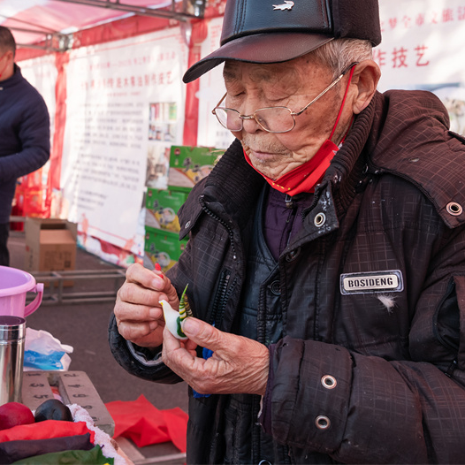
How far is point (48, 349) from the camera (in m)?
1.812
